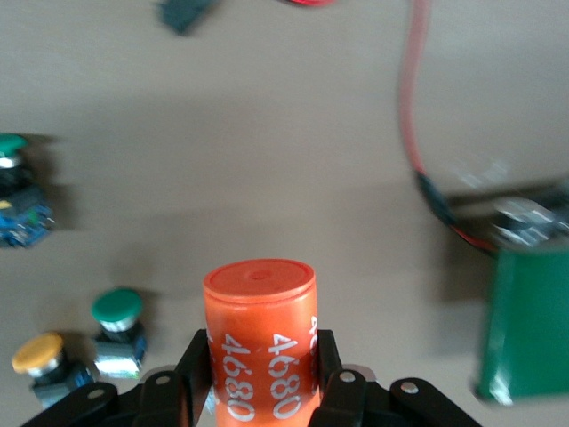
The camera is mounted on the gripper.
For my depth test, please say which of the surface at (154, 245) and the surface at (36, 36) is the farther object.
The surface at (154, 245)

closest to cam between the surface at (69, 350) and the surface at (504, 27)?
The surface at (504, 27)

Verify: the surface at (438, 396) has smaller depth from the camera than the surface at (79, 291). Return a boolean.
True

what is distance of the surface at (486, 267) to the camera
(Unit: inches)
Approx. 12.4 inches

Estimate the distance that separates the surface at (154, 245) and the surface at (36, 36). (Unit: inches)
Approx. 6.6 inches

